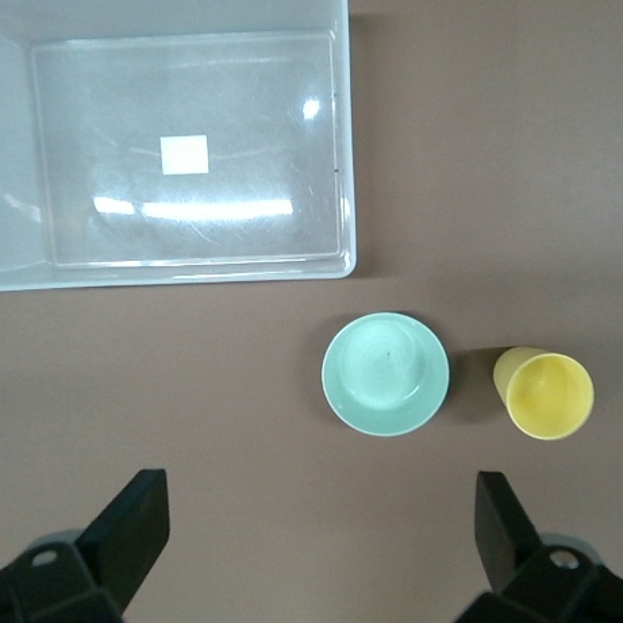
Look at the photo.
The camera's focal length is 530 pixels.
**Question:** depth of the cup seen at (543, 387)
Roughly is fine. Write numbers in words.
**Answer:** fifty-two centimetres

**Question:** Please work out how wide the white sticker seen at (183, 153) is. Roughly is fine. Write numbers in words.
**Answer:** five centimetres

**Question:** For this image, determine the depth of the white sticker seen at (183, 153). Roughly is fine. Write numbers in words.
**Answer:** fifty-one centimetres

